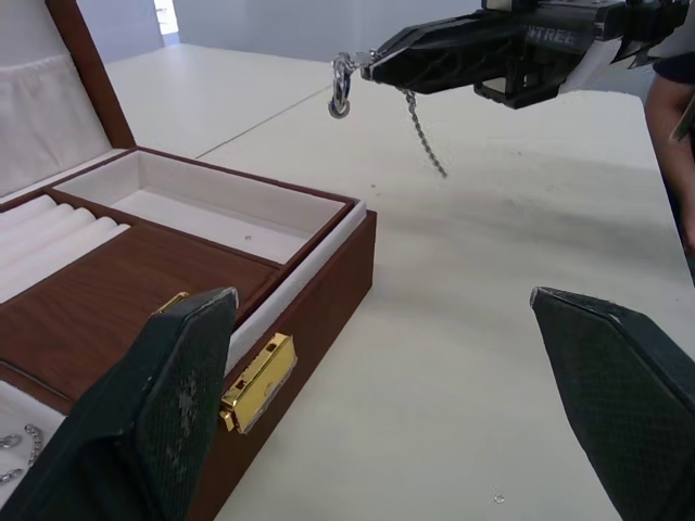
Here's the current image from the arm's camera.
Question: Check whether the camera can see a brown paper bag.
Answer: Nope.

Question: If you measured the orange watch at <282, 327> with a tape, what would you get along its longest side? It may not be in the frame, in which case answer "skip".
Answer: skip

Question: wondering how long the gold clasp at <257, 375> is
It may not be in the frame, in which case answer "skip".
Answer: 1.4 inches.

